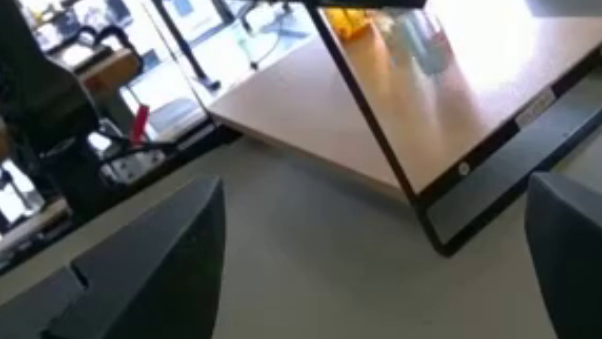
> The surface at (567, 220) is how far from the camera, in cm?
9.4
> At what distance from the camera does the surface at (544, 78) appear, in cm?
42.8
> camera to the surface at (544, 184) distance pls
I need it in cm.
10.3
